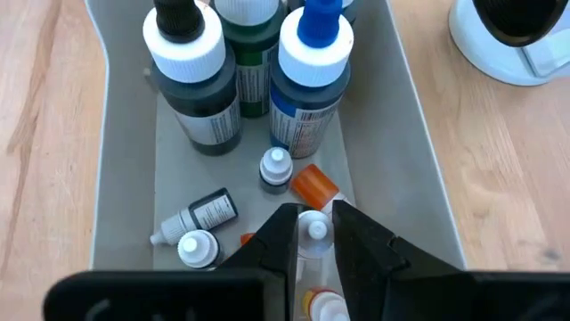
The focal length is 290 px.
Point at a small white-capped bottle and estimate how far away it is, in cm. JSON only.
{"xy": [200, 255], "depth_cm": 12.8}
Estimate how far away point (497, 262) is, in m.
0.180
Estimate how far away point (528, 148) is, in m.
0.209
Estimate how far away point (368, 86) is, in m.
0.159
